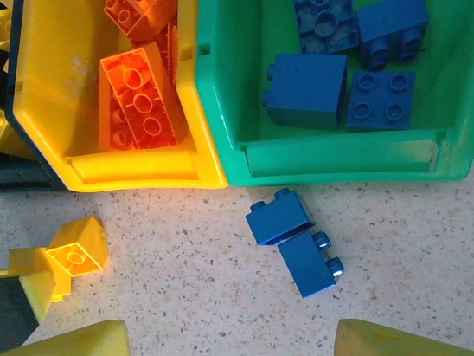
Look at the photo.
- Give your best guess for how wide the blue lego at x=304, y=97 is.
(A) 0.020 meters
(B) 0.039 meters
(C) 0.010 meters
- (B)
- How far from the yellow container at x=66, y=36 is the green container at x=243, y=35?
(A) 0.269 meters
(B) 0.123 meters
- (B)
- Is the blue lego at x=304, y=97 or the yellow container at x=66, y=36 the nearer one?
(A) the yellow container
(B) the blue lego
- (B)
